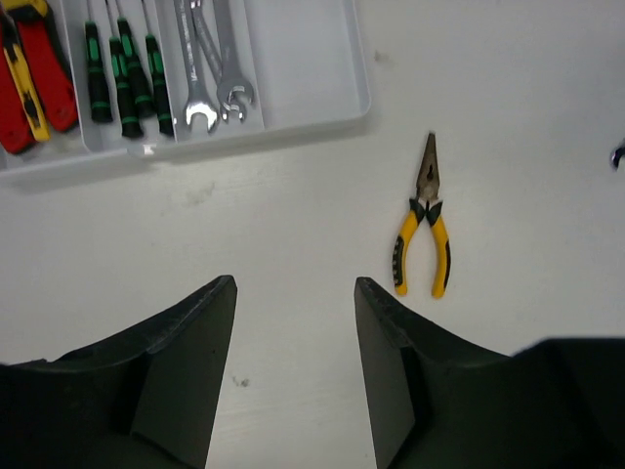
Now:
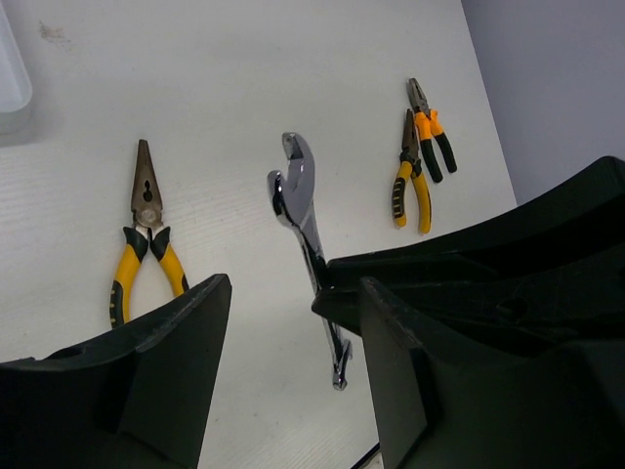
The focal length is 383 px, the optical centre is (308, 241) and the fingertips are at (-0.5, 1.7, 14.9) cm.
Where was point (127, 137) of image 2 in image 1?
[421, 131]
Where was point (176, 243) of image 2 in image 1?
[445, 215]
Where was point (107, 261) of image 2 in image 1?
[396, 221]
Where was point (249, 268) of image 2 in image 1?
[502, 243]
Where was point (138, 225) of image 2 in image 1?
[420, 198]
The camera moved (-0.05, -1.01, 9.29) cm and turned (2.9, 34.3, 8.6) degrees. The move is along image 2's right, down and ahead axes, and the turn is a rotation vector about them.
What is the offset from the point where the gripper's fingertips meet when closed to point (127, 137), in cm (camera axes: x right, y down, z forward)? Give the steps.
In image 1: (421, 131)
Lens distortion: too large to triangulate
Estimated depth ≈ 29.0 cm
Right of the camera ≈ -13.9 cm
Down from the camera ≈ -7.9 cm
From the fingertips = (right, down, depth) - fingertips = (-13.9, -7.9, 29.0) - (-0.5, 1.7, 14.9) = (-13.4, -9.6, 14.1) cm
Would closing now pinch that exact spot? no
